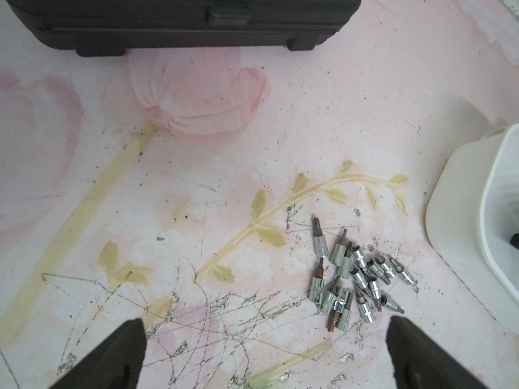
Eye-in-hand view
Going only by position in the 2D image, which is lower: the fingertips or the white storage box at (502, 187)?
the fingertips
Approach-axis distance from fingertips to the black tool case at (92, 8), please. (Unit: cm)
10.2 centimeters
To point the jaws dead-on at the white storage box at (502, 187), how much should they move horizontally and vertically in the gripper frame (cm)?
31.8 centimeters right, then 6.9 centimeters down
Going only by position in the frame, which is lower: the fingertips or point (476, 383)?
point (476, 383)
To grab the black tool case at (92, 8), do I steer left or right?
left
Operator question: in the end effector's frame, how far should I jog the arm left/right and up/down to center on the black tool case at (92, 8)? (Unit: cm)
9.3 centimeters left, then 10.6 centimeters up
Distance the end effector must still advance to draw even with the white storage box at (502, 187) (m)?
0.248 meters
